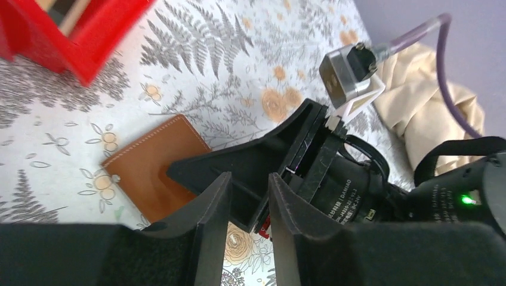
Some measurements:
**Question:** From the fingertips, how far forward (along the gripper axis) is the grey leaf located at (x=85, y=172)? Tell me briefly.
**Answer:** About 2.6 cm, forward only.

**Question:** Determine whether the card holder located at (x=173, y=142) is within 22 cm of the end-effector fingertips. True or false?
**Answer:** True.

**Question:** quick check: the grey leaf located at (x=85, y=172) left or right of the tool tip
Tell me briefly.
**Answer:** Hmm, left.

